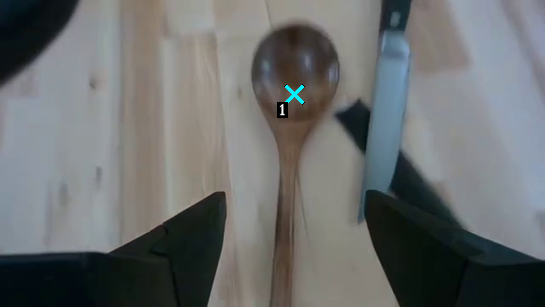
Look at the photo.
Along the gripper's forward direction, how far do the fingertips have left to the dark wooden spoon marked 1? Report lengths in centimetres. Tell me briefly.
Still 8.7 cm.
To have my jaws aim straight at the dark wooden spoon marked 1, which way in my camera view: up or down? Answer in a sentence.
It's up.
